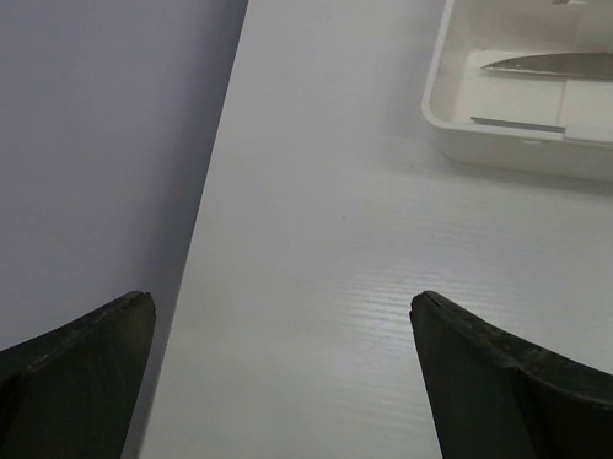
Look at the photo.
Give me the range from the camera to the silver-bladed knife at (591, 66). Reply in plain English.
The distance between the lens and the silver-bladed knife at (591, 66) is 298 mm.
Sideways adjustment for the silver-bladed knife at (591, 66)? Reply in plain English.
Centering the tool tip on the silver-bladed knife at (591, 66) calls for a sideways translation of 190 mm to the right.
